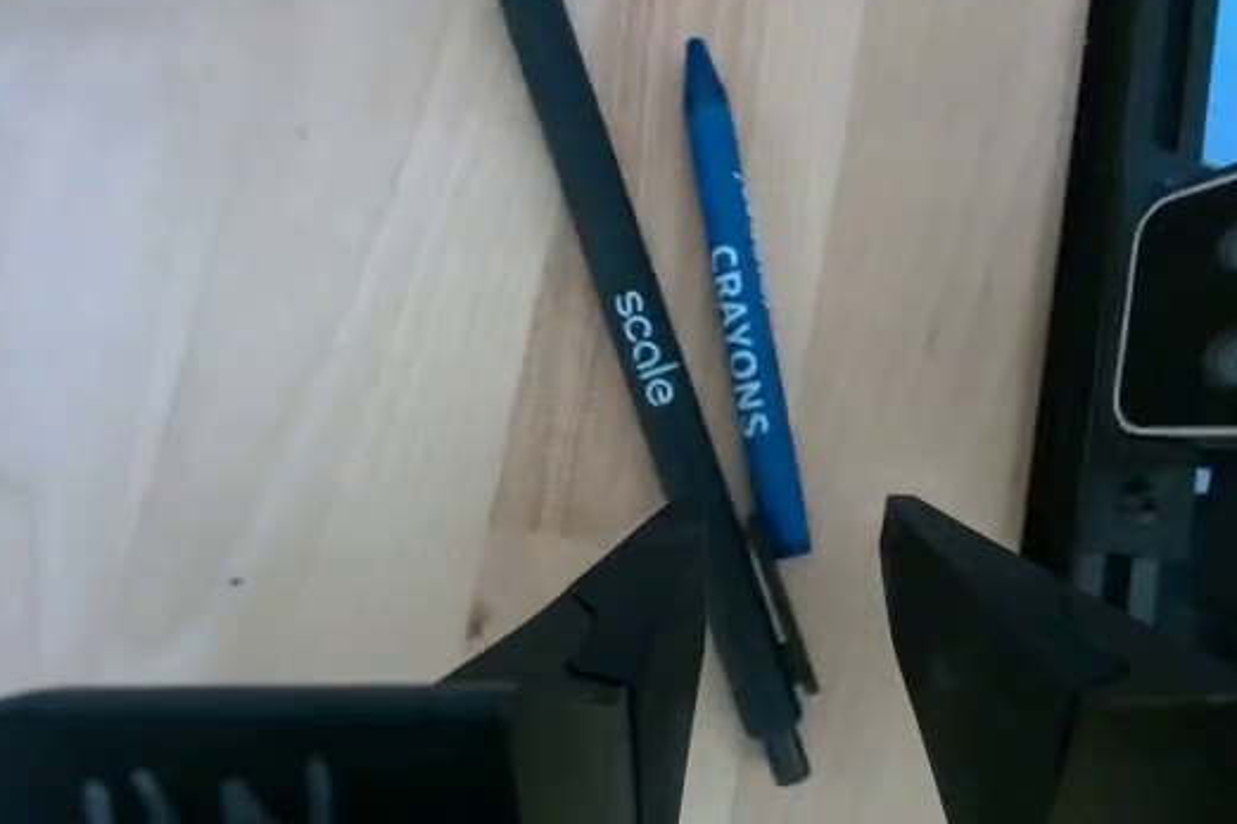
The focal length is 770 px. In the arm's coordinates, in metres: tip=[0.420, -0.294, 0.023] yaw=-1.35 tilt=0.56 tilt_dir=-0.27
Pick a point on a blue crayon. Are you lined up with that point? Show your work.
Blue crayon: at (749, 359)
Spot straight below the gripper: (755, 535)
Error right in the image ≈ -0.002 m
Error up in the image ≈ 0.028 m
Image right, in the arm's axes = (cos(yaw), sin(yaw)) = (cos(-1.35), sin(-1.35)) = (0.219, -0.976)
Image up, in the arm's axes = (-sin(yaw), cos(yaw)) = (0.976, 0.219)
Move = error right × image right + error up × image up = -0.002 × (0.219, -0.976) + 0.028 × (0.976, 0.219) = (0.027, 0.008) m
New position = tip + move = (0.420, -0.294) + (0.027, 0.008) = (0.447, -0.286) m
Length of the move = √(0.027² + 0.008²) = 0.028 m
Lined up (within 0.02 m)? 0.028 ≥ 0.02, so no
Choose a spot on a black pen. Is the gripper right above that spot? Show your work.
Black pen: at (642, 376)
Spot straight below the gripper: (755, 535)
Error right in the image ≈ -0.019 m
Error up in the image ≈ 0.025 m
Image right, in the arm's axes = (cos(yaw), sin(yaw)) = (cos(-1.35), sin(-1.35)) = (0.219, -0.976)
Image up, in the arm's axes = (-sin(yaw), cos(yaw)) = (0.976, 0.219)
Move = error right × image right + error up × image up = -0.019 × (0.219, -0.976) + 0.025 × (0.976, 0.219) = (0.020, 0.024) m
New position = tip + move = (0.420, -0.294) + (0.020, 0.024) = (0.440, -0.270) m
Length of the move = √(0.020² + 0.024²) = 0.031 m
Lined up (within 0.02 m)? 0.031 ≥ 0.02, so no
